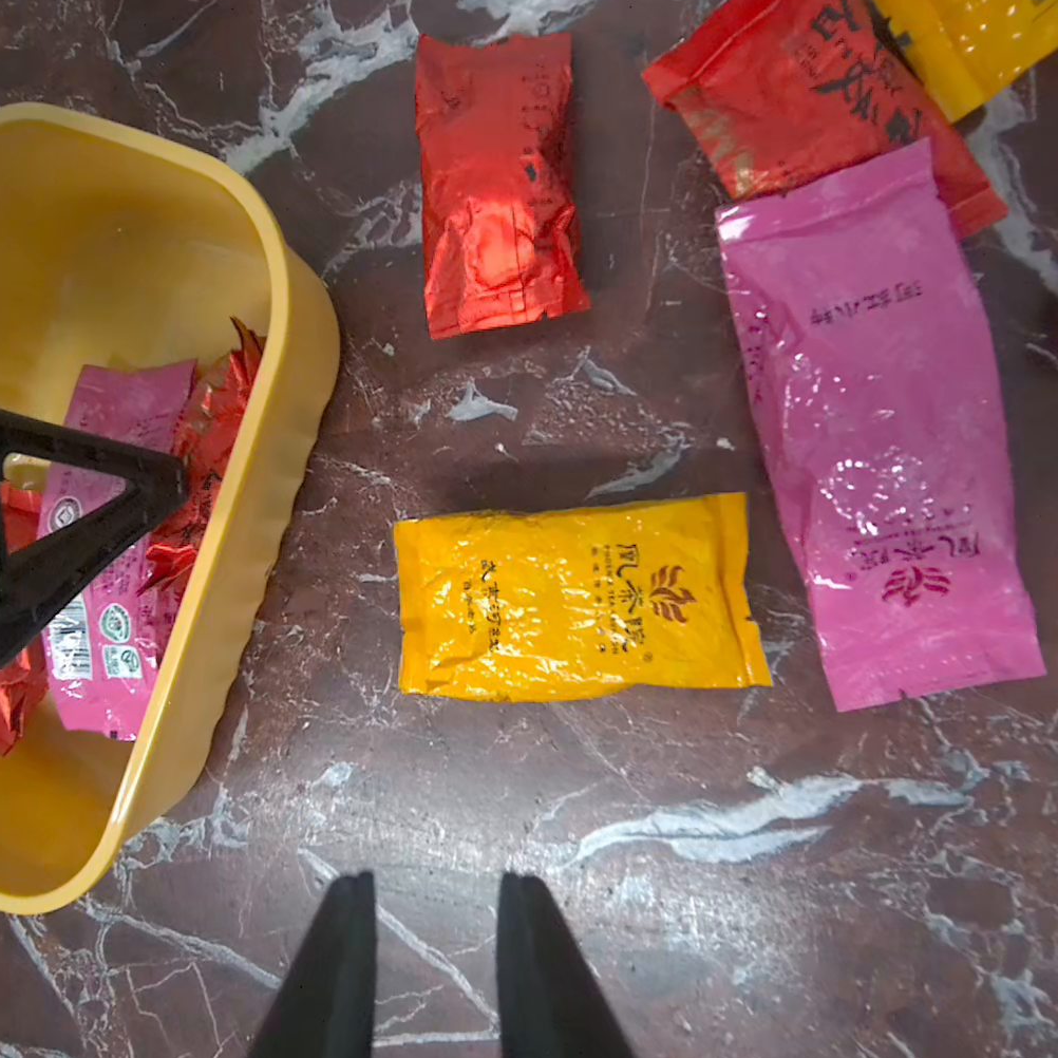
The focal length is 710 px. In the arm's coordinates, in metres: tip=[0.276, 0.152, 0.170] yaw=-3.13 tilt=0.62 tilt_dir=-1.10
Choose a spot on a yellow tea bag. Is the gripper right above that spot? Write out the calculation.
Yellow tea bag: at (578, 596)
Spot straight below the gripper: (573, 700)
Offset right in the picture ≈ 0.005 m
Offset up in the picture ≈ 0.035 m
Picture right, in the arm's axes = (cos(yaw), sin(yaw)) = (cos(-3.13), sin(-3.13)) = (-1.000, -0.012)
Picture up, in the arm's axes = (-sin(yaw), cos(yaw)) = (0.012, -1.000)
Move = offset right * picture right + offset up * picture up = 0.005 * (-1.000, -0.012) + 0.035 * (0.012, -1.000) = (-0.005, -0.035) m
Target = tip + move = (0.276, 0.152) + (-0.005, -0.035) = (0.271, 0.117) m
Length of the move = sqrt((-0.005)^2 + (-0.035)^2) = 0.035 m
Lined up (within 0.02 m)? 0.035 >= 0.02, so no
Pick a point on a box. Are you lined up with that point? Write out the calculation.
Box: at (303, 342)
Spot straight below the gripper: (573, 700)
Offset right in the picture ≈ -0.080 m
Offset up in the picture ≈ 0.110 m
Picture right, in the arm's axes = (cos(yaw), sin(yaw)) = (cos(-3.13), sin(-3.13)) = (-1.000, -0.012)
Picture up, in the arm's axes = (-sin(yaw), cos(yaw)) = (0.012, -1.000)
Move = offset right * picture right + offset up * picture up = -0.080 * (-1.000, -0.012) + 0.110 * (0.012, -1.000) = (0.081, -0.109) m
Target = tip + move = (0.276, 0.152) + (0.081, -0.109) = (0.357, 0.043) m
Length of the move = sqrt(0.081^2 + (-0.109)^2) = 0.136 m
Lined up (within 0.02 m)? 0.136 >= 0.02, so no
